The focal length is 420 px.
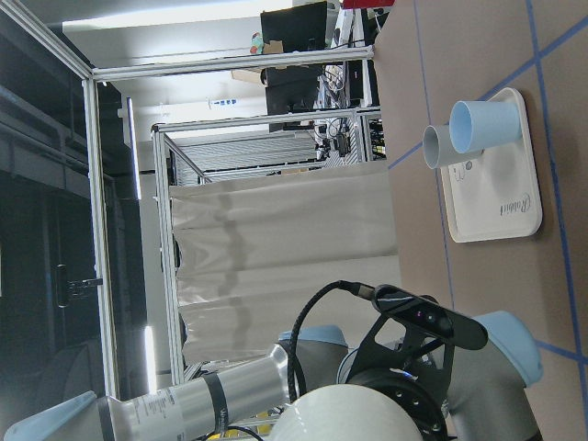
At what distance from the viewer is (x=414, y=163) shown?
3.597ft

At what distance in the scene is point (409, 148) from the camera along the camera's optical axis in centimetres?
112.6

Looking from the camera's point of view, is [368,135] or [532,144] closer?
[532,144]

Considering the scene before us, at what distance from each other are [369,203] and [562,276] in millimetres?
1392

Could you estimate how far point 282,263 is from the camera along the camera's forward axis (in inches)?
75.94

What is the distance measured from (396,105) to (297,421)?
109.4cm

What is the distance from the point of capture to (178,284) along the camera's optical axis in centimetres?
190.6

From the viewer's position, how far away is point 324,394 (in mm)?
263

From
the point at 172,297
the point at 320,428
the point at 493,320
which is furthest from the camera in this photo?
the point at 172,297

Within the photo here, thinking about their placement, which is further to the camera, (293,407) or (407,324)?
(407,324)

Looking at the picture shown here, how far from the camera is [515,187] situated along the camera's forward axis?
2.121 feet

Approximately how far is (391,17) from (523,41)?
2.115ft

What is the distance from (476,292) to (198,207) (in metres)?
1.369

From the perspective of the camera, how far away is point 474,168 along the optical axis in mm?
775

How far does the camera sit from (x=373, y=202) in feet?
6.385

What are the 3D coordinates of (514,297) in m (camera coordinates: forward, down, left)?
(0.685, 0.126, -0.355)

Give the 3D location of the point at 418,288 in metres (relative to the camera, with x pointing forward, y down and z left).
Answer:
(1.176, 0.191, -0.341)

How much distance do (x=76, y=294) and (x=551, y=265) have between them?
122.9 centimetres

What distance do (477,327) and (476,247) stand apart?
50.6 centimetres

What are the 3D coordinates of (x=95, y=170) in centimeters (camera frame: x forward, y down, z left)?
(131.2, -15.1, 61.8)

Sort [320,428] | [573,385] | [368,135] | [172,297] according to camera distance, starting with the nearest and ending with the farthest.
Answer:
[320,428] → [573,385] → [172,297] → [368,135]

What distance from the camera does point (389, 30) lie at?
119.3 cm

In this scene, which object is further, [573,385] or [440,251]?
[440,251]
